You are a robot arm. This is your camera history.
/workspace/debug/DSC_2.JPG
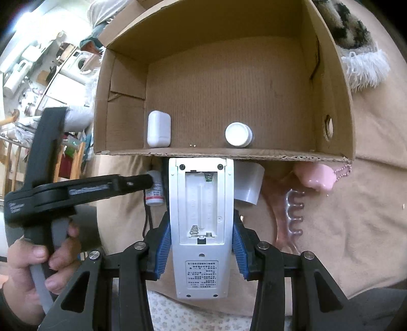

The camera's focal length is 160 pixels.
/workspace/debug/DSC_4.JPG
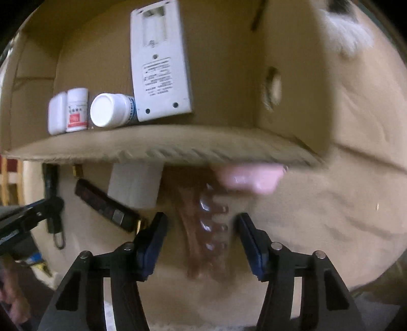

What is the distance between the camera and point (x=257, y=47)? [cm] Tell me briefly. The camera is 8.7 cm from point (x=257, y=47).
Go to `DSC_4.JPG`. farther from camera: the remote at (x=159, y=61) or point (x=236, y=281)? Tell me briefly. Point (x=236, y=281) sits farther back.
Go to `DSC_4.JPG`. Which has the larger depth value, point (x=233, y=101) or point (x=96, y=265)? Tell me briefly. Point (x=233, y=101) is the more distant one.
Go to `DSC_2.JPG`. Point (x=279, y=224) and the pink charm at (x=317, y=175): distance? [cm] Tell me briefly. That's roughly 6.5 cm.
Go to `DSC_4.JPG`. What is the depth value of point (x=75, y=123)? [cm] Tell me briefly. It's roughly 11.1 cm from the lens.
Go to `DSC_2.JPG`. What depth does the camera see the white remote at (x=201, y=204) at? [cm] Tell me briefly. The depth is 10.9 cm.
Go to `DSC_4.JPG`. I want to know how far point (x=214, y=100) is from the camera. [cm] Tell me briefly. About 11.2 cm.
